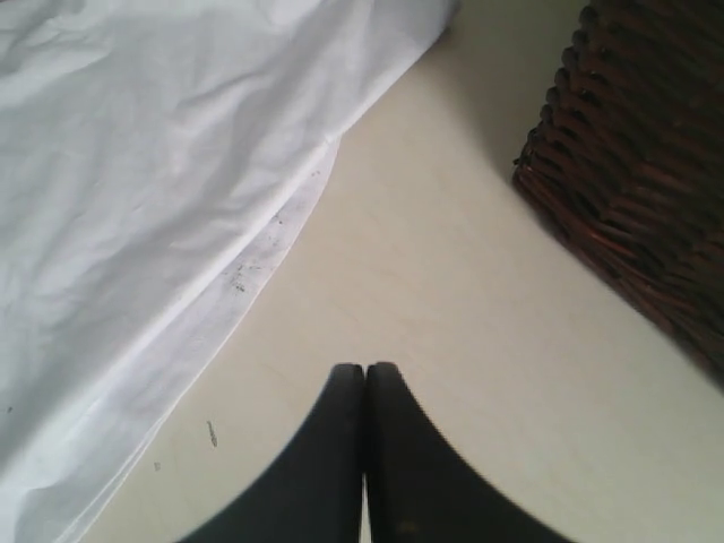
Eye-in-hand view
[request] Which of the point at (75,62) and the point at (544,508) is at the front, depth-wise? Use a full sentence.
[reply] The point at (75,62) and the point at (544,508) differ in depth, and the closer of them is the point at (544,508).
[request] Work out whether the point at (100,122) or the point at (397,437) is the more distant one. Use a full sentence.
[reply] Comparing the point at (100,122) with the point at (397,437), the object at greater depth is the point at (100,122).
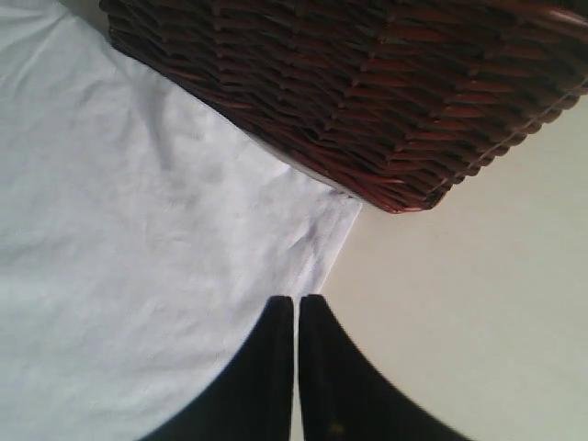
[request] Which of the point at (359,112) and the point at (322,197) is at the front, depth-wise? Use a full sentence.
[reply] The point at (359,112) and the point at (322,197) differ in depth, and the closer of them is the point at (359,112).
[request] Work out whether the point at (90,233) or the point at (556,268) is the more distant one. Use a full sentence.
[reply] Comparing the point at (90,233) with the point at (556,268), the object at greater depth is the point at (556,268).
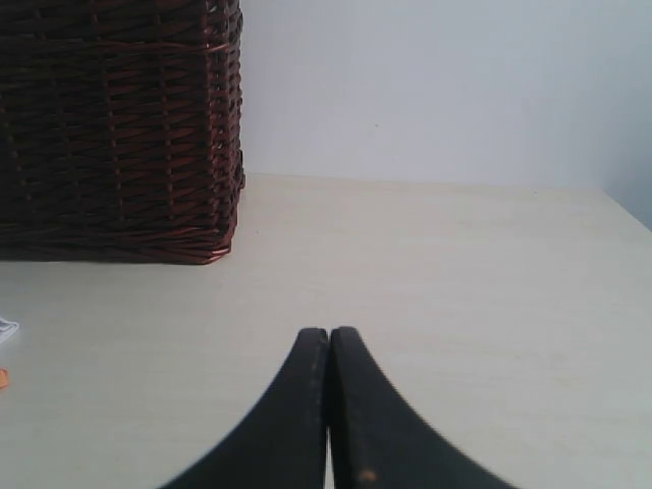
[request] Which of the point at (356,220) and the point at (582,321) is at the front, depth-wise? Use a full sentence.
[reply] The point at (356,220) and the point at (582,321) differ in depth, and the closer of them is the point at (582,321).
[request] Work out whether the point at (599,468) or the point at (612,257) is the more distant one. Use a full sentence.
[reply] Comparing the point at (599,468) with the point at (612,257), the object at greater depth is the point at (612,257).
